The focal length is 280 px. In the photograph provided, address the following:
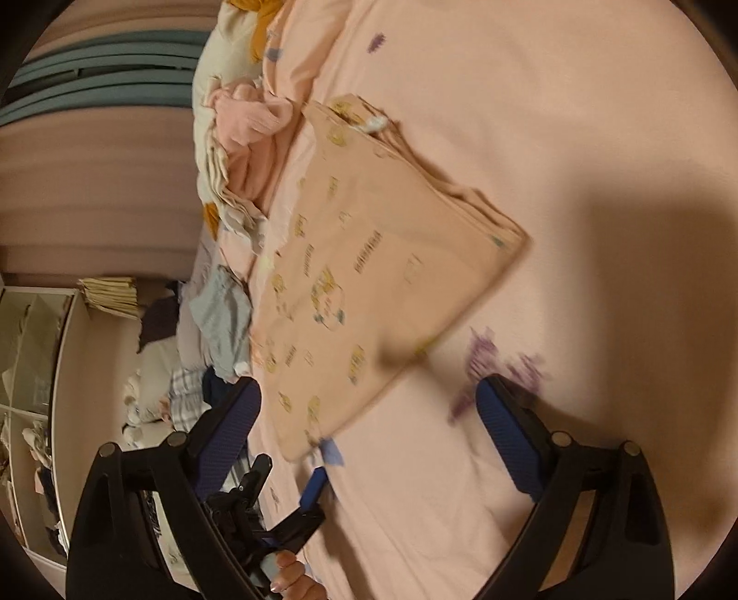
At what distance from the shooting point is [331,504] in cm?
23.4

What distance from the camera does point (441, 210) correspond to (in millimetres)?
129

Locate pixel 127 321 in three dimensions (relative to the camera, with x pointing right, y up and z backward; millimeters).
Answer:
(-1531, -113, -1323)

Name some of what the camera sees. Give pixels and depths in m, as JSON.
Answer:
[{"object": "grey garment", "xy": [222, 314], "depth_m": 0.608}]

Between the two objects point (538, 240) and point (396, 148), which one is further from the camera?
point (396, 148)

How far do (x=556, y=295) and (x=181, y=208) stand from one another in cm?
155.2

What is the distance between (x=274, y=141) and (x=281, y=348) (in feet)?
0.992

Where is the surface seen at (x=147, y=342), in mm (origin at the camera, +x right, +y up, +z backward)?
(-1189, -209, -1180)

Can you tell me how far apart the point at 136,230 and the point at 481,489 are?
1.698 metres

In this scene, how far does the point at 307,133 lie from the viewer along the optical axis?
0.305 meters

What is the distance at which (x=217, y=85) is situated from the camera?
308 mm

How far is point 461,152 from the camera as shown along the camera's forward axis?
121 mm

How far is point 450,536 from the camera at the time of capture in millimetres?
110

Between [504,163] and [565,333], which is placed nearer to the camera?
[565,333]

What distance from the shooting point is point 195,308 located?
67.3 cm

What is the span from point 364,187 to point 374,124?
0.149ft

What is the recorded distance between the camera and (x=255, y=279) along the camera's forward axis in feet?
1.813
